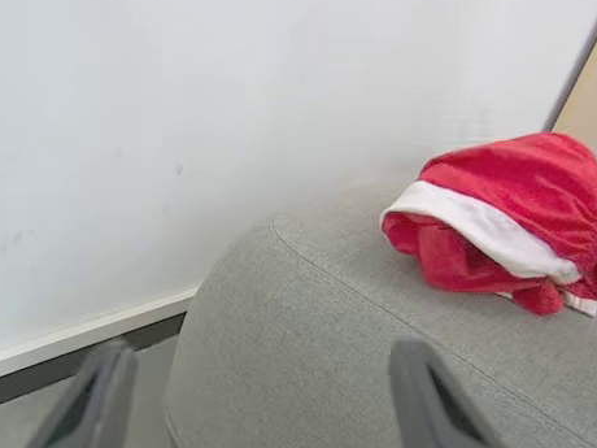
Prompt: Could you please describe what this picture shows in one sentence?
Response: A red and white plush cloth item, resembling a Santa hat, lies on a rounded grey fabric-covered piece of furniture beside a white wall, with two blurry gripper fingers at the bottom of the view.

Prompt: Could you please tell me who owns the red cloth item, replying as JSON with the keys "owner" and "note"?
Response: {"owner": null, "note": "The photo can't show who owns the red cloth item."}

Prompt: Say the depth of the point at (255, 179). Give it in millimeters. No need to be exact. Number only.
Response: 843

Prompt: How far back from the lens is the point at (120, 108) (millimeters)? No need to be exact. Number only.
Response: 618

Prompt: Would you say the seat located at (582, 439) sits under 500 millimetres away from the camera? (yes/no)
Response: yes

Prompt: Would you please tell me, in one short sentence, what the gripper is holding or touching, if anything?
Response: The gripper doesn't appear to be holding anything.

Prompt: Distance of the point at (384, 1) from camera < 2000 millimetres? (yes/no)
Response: yes

